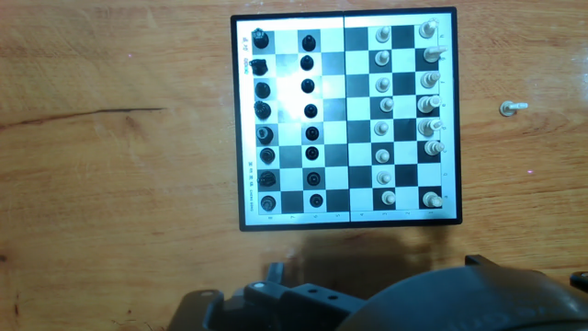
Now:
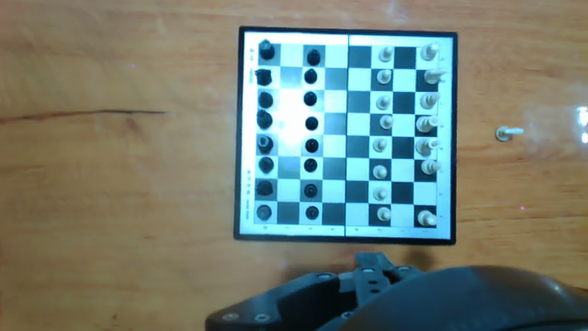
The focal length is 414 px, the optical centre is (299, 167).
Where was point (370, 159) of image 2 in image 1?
[372, 143]
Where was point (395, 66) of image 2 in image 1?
[393, 46]
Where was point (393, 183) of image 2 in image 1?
[397, 166]
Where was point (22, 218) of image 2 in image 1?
[31, 222]
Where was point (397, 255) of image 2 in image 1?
[404, 236]
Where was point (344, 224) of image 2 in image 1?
[348, 210]
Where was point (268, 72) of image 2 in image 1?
[263, 61]
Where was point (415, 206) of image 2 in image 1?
[420, 188]
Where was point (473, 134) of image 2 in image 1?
[476, 111]
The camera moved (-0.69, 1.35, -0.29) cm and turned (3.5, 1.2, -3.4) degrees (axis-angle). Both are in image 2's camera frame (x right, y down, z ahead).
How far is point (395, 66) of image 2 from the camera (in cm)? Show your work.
In image 1: (393, 46)
Lens distortion: small
Corrected for the turn = (393, 46) rotated by (-3.5, -1.2, 3.4) degrees = (389, 79)
Disparity in y = 79 − 66 = 13 px
Pixels from centre = 79 − 167 = -88 px
Depth = (focal length × move down − pixels from centre × move ahead) ÷ disparity = (414 × 1.35 − (-88) × (-0.29)) ÷ 13 = (558.9 − 25.52) ÷ 13 = 533.38 ÷ 13 = 41.0 cm
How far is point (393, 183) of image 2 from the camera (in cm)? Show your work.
In image 1: (397, 166)
Lens distortion: small
Corrected for the turn = (397, 166) rotated by (-3.5, -1.2, 3.4) degrees = (387, 197)
Disparity in y = 197 − 183 = 14 px
Pixels from centre = 197 − 167 = 30 px
Depth = (focal length × move down − pixels from centre × move ahead) ÷ disparity = (414 × 1.35 − 30 × (-0.29)) ÷ 14 = (558.9 − (-8.7)) ÷ 14 = 567.6 ÷ 14 = 40.5 cm
